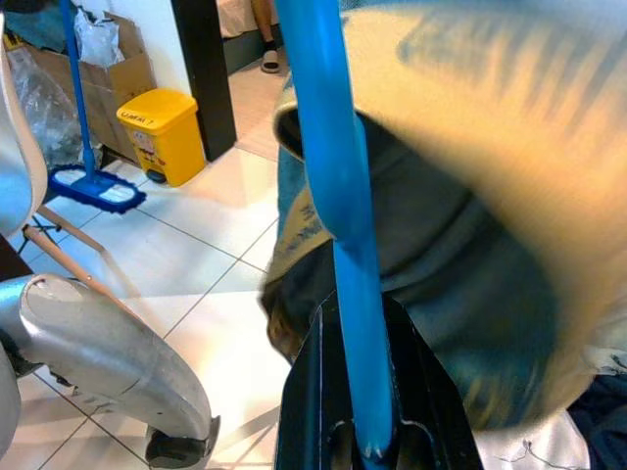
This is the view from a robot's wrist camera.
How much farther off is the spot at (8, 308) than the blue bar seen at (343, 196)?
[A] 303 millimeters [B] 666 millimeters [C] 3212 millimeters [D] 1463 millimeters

A

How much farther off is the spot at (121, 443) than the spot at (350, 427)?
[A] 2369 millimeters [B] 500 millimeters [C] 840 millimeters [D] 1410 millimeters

C

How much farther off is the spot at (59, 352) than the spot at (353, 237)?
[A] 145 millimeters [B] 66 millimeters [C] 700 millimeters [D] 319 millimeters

D

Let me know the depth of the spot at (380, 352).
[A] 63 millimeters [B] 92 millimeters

A

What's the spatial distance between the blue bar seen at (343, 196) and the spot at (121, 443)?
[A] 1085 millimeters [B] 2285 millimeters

A

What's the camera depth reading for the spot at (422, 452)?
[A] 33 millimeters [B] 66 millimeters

B

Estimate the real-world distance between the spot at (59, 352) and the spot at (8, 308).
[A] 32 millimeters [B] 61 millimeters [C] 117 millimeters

B

